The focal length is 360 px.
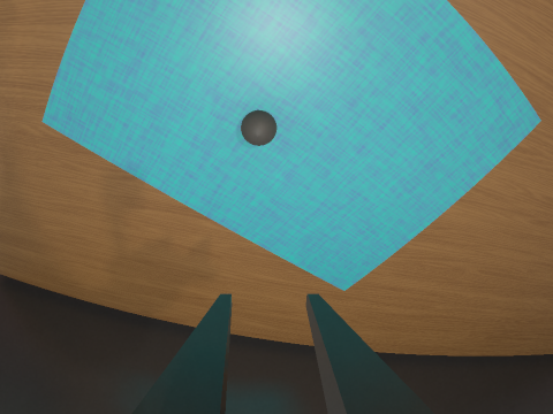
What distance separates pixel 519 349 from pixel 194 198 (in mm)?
951

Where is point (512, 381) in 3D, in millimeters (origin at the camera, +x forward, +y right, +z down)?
(776, 670, 486)

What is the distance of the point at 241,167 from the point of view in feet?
1.564

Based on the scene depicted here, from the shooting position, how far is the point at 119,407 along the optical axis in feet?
1.831

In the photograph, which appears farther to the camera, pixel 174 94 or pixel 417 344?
pixel 417 344

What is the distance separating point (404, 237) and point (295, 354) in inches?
15.03

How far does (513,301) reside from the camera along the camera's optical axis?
2.159ft

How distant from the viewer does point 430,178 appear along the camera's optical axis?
0.477 meters

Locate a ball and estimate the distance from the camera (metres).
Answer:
(258, 128), 0.396 metres

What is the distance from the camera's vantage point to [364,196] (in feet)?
1.638

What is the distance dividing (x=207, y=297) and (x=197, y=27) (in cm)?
47.7

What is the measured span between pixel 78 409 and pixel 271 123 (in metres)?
0.614

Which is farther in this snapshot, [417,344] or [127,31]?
[417,344]

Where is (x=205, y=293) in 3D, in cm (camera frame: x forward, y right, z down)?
(64.7, -13.2, 16.3)

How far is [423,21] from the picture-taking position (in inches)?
13.68

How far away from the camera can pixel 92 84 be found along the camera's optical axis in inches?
15.81

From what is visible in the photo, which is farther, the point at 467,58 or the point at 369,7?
the point at 467,58

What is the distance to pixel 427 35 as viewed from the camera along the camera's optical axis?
1.171 feet
